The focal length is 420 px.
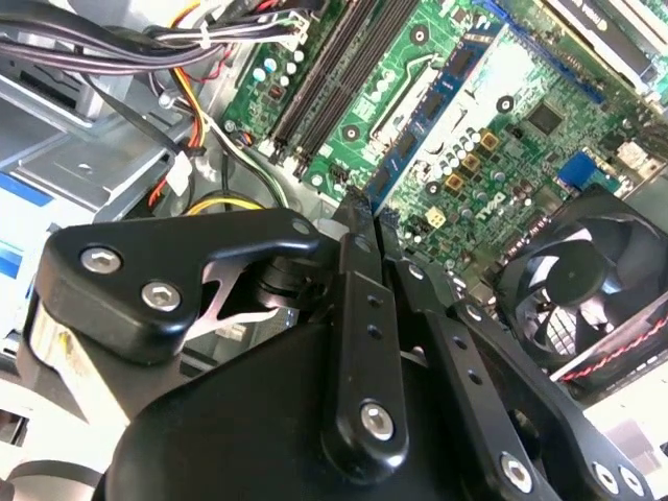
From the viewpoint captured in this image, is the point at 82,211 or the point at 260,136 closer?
the point at 82,211

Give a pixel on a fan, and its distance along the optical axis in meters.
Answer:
(585, 283), 0.223 meters

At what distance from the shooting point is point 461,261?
0.344 metres

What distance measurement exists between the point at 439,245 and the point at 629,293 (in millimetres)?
149

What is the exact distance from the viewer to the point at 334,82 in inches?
10.56

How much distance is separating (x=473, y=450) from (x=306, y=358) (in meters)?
0.032

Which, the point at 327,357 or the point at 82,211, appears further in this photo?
the point at 82,211

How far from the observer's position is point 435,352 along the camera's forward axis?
8.8cm

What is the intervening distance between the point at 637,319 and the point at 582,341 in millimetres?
28

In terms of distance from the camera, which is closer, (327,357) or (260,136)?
(327,357)

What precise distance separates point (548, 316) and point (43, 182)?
0.858 ft

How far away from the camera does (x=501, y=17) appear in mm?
242

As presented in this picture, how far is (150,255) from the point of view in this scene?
8.0 cm

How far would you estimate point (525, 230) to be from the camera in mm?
326

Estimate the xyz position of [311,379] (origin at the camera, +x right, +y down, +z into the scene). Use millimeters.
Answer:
(-4, 23, 74)

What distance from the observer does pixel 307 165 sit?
30.0 centimetres

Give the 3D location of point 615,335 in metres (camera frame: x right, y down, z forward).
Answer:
(0.135, 0.042, 0.195)

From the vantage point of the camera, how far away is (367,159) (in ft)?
0.983
